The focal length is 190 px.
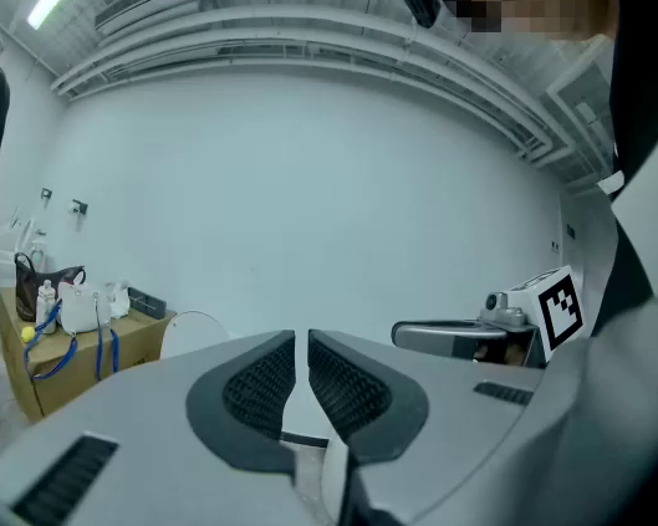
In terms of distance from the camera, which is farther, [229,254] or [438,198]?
[438,198]

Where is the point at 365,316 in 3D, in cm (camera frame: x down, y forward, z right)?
(31.2, 109.2, 21.1)

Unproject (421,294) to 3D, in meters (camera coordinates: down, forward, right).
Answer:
(0.200, 1.145, 0.575)

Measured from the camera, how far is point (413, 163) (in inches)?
45.60

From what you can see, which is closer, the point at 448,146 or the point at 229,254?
the point at 229,254

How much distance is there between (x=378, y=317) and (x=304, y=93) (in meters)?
1.637

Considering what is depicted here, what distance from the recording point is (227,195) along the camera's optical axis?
0.992m

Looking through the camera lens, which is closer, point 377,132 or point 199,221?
point 199,221

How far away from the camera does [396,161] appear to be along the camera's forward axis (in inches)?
44.93

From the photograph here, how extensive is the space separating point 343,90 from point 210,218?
54.00 inches

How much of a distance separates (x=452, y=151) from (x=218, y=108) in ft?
6.049

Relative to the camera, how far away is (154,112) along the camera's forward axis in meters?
0.889

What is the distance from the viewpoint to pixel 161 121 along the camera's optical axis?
2.967ft

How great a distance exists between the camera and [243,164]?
100.6cm

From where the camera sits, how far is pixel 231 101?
0.989 metres

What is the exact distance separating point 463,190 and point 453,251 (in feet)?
1.574

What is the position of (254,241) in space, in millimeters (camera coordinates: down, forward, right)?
(-117, 1014, -426)

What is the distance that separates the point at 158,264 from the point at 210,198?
1.852ft

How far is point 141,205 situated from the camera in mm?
903

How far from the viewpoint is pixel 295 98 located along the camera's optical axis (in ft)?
3.457

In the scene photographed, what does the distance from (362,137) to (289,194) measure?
65.5cm
